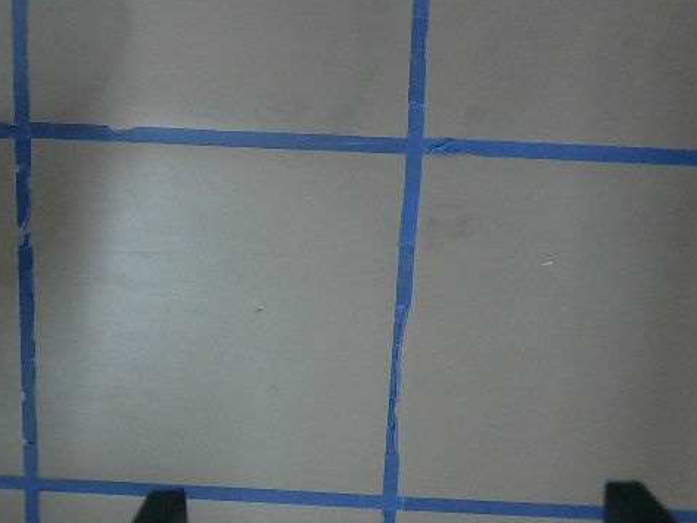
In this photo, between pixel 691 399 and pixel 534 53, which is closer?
pixel 534 53

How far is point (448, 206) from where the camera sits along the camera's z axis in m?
0.430

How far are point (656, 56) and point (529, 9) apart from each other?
0.269 feet

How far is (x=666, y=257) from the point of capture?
0.434 metres

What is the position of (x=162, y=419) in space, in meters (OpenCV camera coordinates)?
(-0.124, 0.105, 0.455)

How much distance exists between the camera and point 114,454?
459 millimetres

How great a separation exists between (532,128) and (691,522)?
287 millimetres

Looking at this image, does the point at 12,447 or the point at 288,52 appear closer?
the point at 288,52

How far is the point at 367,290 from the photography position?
17.30 inches

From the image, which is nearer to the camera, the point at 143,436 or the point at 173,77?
the point at 173,77

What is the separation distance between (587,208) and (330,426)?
8.53 inches

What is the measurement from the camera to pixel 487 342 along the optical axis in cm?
44.5

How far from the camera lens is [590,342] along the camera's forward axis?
1.458 ft

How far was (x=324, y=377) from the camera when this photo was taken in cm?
45.0

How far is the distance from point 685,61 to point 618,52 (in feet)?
0.136

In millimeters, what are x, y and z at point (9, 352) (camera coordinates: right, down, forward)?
(-223, 60, 447)

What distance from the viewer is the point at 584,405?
452mm

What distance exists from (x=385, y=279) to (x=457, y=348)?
66 mm

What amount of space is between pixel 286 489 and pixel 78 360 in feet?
0.535

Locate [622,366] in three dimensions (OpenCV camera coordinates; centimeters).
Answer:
(17.8, 6.8, 44.7)

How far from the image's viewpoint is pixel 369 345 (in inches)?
17.54
